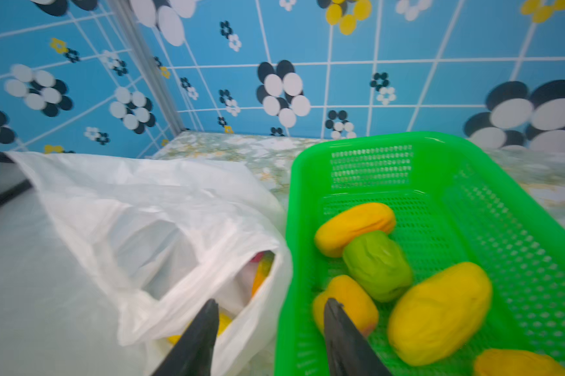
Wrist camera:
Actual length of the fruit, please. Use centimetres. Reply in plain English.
Looks like 12 cm.
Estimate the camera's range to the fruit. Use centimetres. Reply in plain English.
Estimated at 22 cm.
